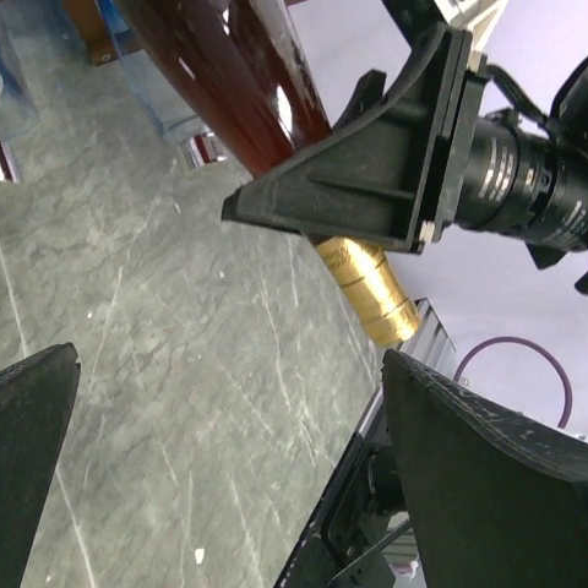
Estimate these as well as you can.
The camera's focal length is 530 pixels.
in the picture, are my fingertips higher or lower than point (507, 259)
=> lower
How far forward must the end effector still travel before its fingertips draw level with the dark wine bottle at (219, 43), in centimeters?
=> 16.3
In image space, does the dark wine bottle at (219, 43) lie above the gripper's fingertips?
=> yes
